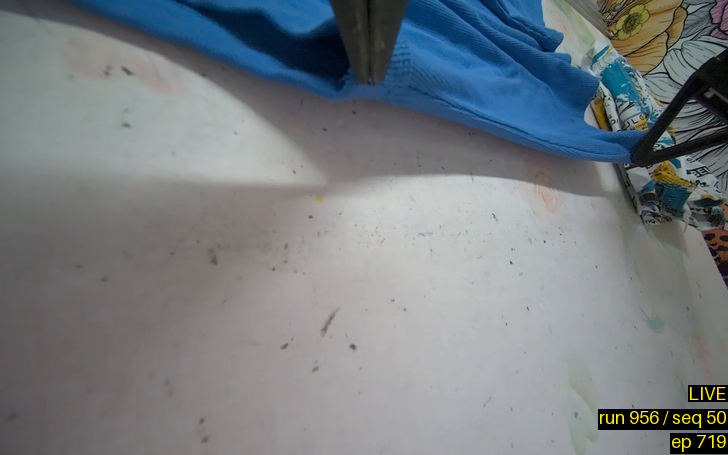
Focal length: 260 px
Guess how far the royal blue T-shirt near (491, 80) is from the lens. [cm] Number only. 20.1
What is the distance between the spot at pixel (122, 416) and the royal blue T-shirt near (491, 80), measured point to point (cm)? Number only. 25.9
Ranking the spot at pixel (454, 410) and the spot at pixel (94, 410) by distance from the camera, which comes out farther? spot at pixel (454, 410)
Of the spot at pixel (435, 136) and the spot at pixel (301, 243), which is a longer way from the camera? spot at pixel (435, 136)
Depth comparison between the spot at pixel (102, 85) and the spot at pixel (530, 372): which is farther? spot at pixel (530, 372)
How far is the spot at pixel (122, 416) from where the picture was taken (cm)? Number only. 7.1
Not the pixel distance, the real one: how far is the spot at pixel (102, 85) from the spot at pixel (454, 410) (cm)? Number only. 19.1
